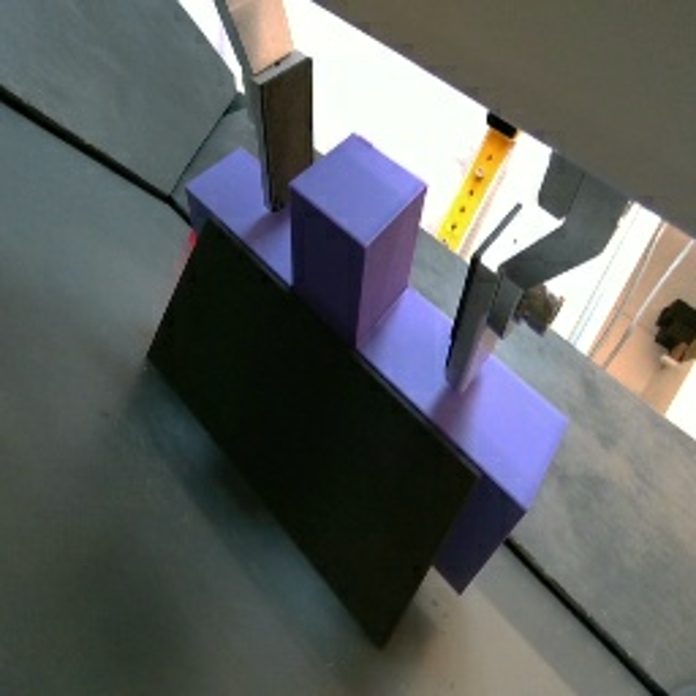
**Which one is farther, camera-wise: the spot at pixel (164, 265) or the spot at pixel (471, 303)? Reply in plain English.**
The spot at pixel (164, 265), I'd say.

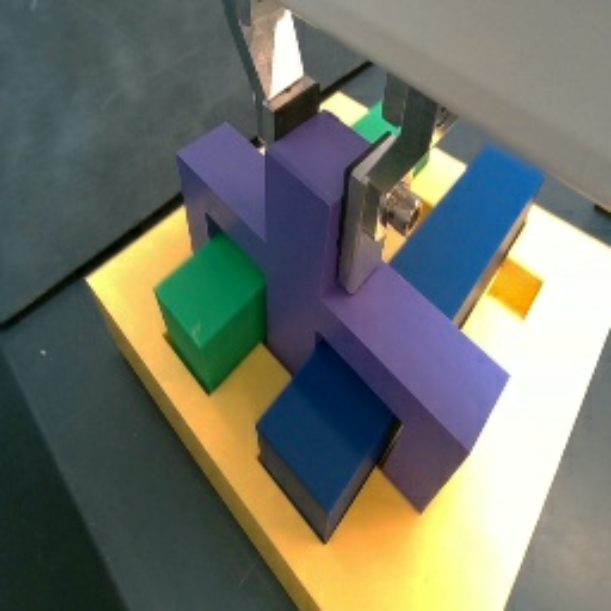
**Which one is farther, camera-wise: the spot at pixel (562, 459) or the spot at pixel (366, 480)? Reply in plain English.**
The spot at pixel (562, 459), I'd say.

